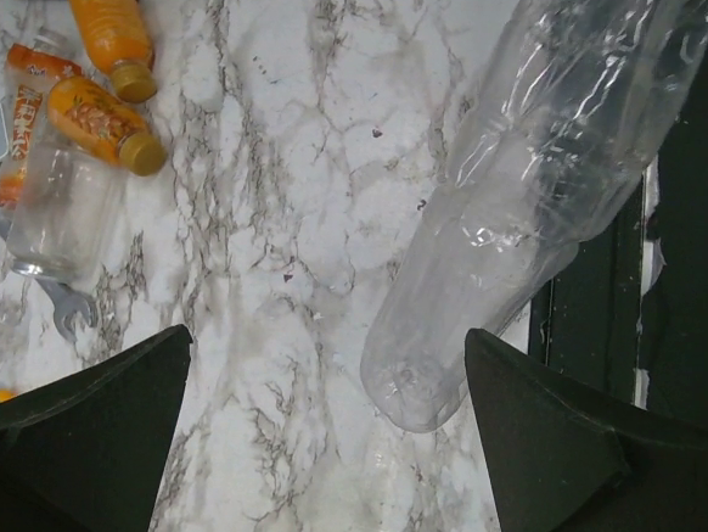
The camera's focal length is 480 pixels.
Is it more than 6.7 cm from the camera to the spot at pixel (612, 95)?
Yes.
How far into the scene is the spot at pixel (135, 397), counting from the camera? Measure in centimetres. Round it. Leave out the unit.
11
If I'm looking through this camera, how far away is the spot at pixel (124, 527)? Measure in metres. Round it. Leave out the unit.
0.10
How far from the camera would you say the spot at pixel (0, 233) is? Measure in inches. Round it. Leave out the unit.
21
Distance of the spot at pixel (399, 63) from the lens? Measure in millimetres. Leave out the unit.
438
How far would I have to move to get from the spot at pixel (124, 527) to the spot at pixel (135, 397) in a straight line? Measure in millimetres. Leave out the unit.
28
